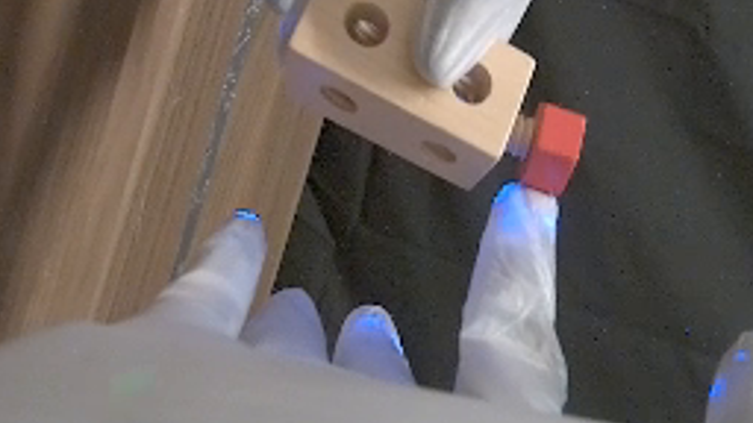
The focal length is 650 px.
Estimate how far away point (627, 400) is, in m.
0.682
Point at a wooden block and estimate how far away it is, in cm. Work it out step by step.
Location: (433, 124)
Edge pixels: (300, 16), (511, 126)
Apparent size = √((511 − 300)² + (126 − 16)²) = 238 px
True size ≈ 5.4 cm
Distance from the camera = focal length × true size / apparent size = 650 × 5.4 / 238 = 14.7 cm
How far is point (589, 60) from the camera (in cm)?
65.4
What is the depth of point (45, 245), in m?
0.260
